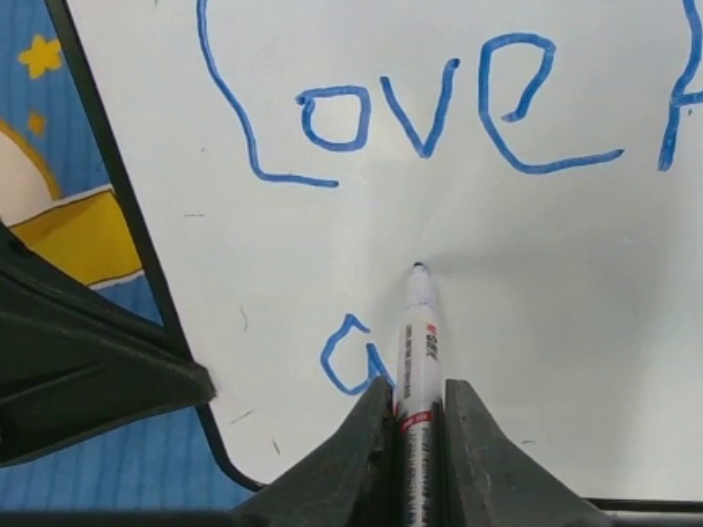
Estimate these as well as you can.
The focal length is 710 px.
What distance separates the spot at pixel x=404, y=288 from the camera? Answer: 8 in.
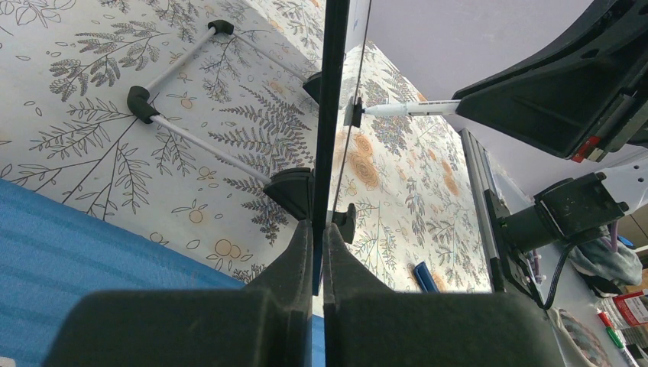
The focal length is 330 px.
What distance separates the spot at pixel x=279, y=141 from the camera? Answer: 11 in.
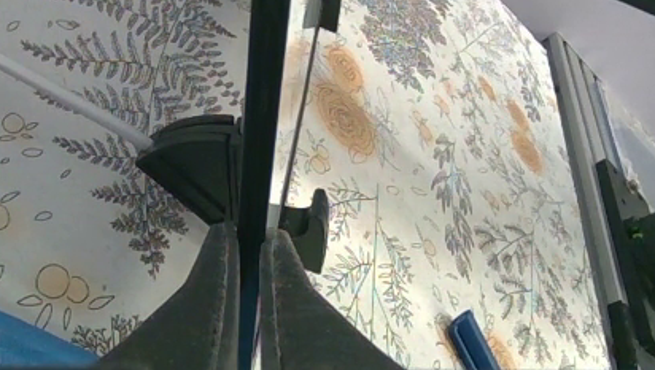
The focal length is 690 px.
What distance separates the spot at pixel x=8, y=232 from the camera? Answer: 7 in.
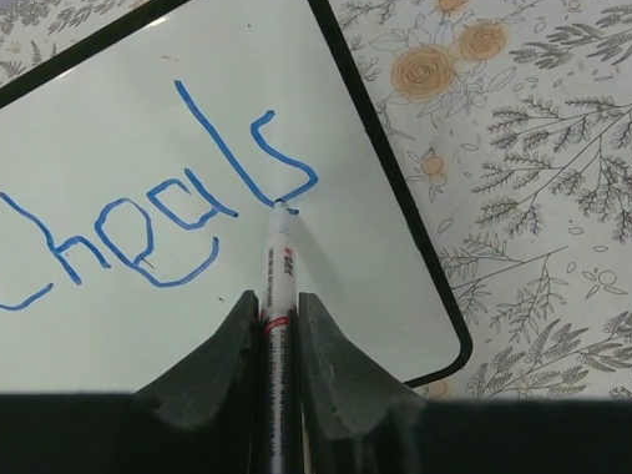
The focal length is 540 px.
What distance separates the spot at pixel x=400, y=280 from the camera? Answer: 9 in.
